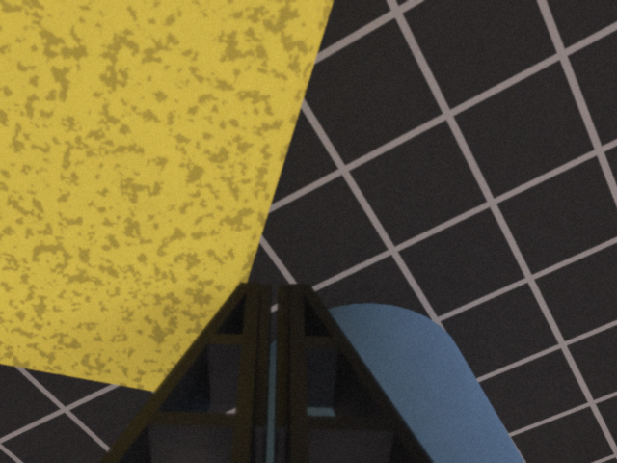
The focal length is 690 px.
larger camera distance the sponge located at column 87, row 172 or point column 367, row 254	point column 367, row 254
larger camera distance point column 199, row 251 or point column 521, row 153	point column 521, row 153
larger camera distance point column 486, row 406 or point column 10, row 89	point column 486, row 406
larger camera distance point column 358, row 48 or point column 12, row 402	point column 12, row 402
